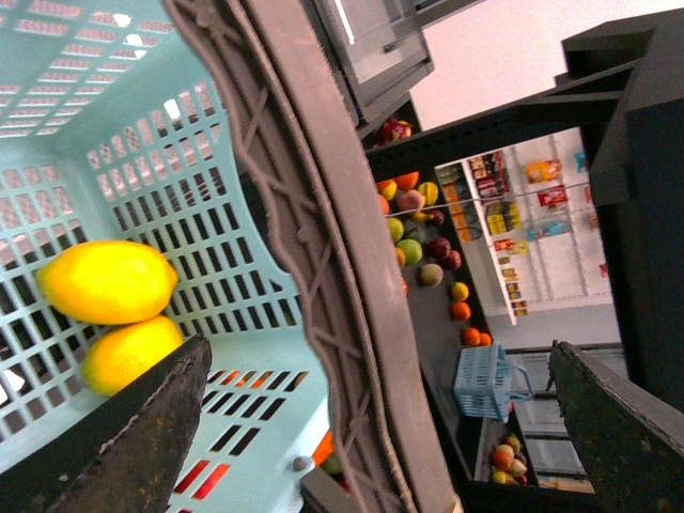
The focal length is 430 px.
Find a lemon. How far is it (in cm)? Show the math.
Pixel: (103, 282)
Edges: (107, 241), (107, 324)
Size in the image = 324 - 241 = 83 px
True size ≈ 6.1 cm
Distance from the camera = focal length · true size / size in the image = 430 · 6.1 / 83 = 31.6 cm
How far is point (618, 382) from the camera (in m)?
0.083
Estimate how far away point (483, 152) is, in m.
0.791
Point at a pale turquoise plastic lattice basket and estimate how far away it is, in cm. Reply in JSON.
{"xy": [114, 138], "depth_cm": 33.4}
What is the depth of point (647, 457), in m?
0.073
